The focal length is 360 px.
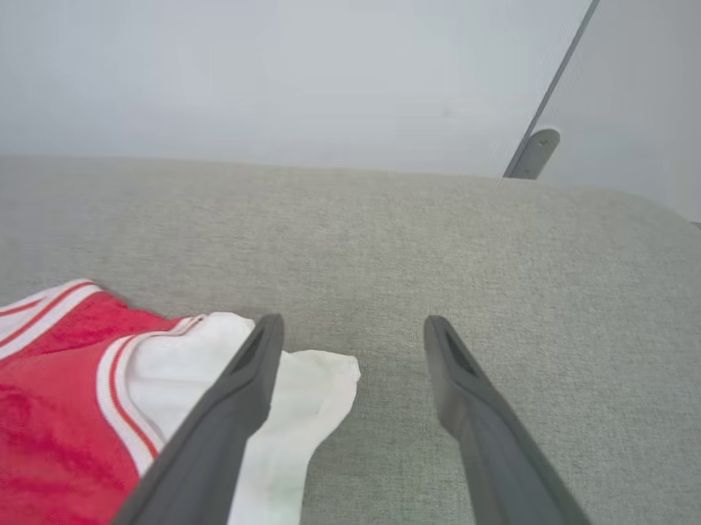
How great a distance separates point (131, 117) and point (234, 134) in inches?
4.77

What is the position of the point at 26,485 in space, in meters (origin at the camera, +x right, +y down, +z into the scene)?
(-0.156, 0.108, 0.166)

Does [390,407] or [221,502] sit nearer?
[221,502]

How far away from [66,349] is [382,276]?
0.197m

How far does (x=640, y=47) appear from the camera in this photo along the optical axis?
404 mm

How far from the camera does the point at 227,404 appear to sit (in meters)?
0.075

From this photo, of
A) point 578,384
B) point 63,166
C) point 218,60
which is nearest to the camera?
point 578,384

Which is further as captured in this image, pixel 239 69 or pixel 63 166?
pixel 239 69

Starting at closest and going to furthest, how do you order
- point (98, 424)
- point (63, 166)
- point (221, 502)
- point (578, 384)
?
1. point (221, 502)
2. point (98, 424)
3. point (578, 384)
4. point (63, 166)

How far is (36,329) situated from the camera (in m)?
0.215

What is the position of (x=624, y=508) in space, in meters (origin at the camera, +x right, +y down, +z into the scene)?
(0.146, 0.131, 0.186)

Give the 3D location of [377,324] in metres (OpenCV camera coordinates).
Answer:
(0.017, 0.040, 0.232)

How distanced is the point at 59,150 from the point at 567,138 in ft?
2.317

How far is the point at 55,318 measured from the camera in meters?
0.219

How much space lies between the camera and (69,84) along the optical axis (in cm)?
39.0

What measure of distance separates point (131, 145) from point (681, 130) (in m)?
0.753

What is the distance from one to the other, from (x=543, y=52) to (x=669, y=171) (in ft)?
1.253

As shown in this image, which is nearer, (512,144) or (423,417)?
(423,417)

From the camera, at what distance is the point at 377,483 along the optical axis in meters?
0.187

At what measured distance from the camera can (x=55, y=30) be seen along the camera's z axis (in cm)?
34.0

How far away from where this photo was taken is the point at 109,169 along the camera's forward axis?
312 mm

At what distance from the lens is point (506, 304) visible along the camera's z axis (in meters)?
0.247

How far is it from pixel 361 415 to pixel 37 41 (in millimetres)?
472
